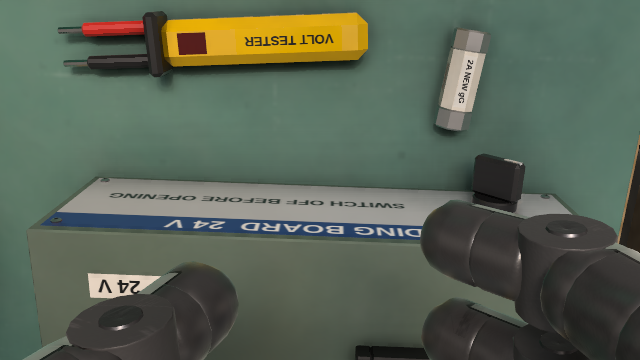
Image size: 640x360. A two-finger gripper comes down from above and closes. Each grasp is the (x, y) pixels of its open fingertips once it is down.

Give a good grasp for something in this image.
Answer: [[423, 72], [493, 82]]

